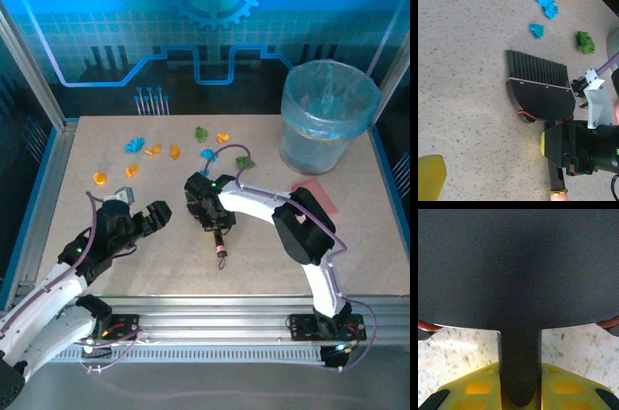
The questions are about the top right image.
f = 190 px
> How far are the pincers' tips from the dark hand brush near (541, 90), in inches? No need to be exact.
9 inches
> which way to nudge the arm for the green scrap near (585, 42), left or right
Right
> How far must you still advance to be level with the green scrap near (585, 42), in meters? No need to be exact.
0.38 meters
